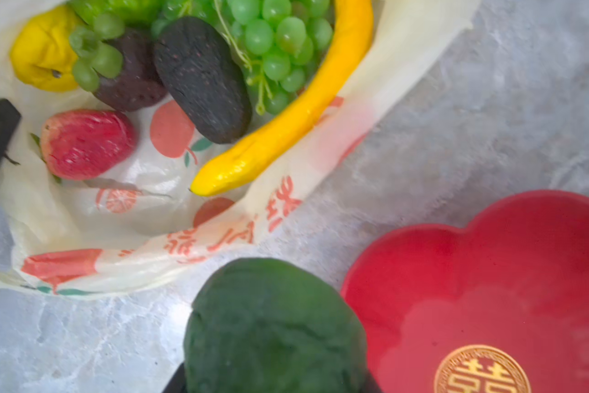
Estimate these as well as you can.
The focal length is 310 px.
If this photo were rotated 180 degrees, which would then sit nearer the top edge, the gold emblem or the dark avocado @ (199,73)?
A) the dark avocado B) the gold emblem
Answer: B)
Scanning the photo from top to bottom, do you reach the gold emblem after the dark avocado?
A) no B) yes
Answer: B)
Put a dot at the midpoint of the gold emblem and the dark avocado: is the gold emblem to the dot's right or left?
A) left B) right
Answer: B)
A person facing the same way as the camera: which side of the dark avocado is the gold emblem on for them, right or left?
A) right B) left
Answer: A)
